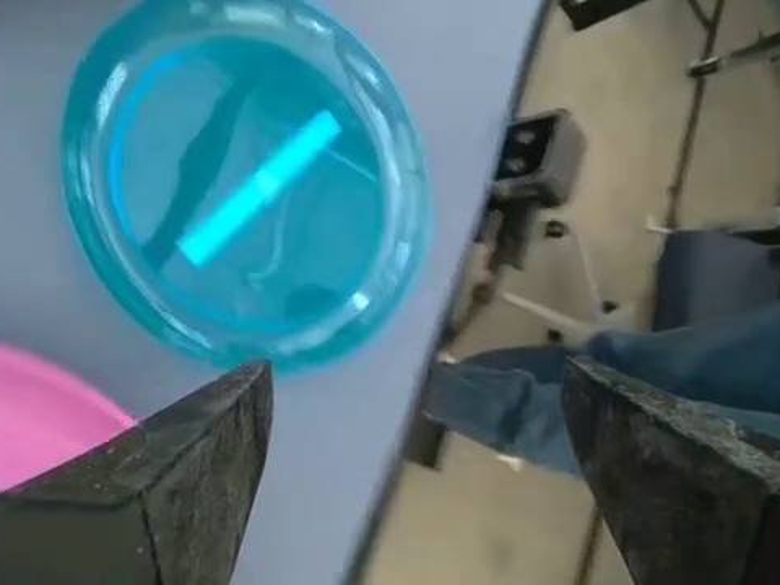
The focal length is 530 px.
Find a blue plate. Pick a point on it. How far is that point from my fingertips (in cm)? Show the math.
Where the fingertips would meet: at (422, 389), depth ≈ 11.0 cm
Blue plate: at (247, 195), depth ≈ 21.2 cm
Ahead = object depth - fingertip depth = 21.2 - 11.0 = 10.2 cm
Right of the fingertips ≈ -6.1 cm
Down from the fingertips ≈ -6.0 cm
Distance = √(ahead² + right² + down²) = √(10.2² + (-6.1)² + (-6.0)²) = 13.3 cm
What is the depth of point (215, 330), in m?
0.20
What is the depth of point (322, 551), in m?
0.23
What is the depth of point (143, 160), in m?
0.19
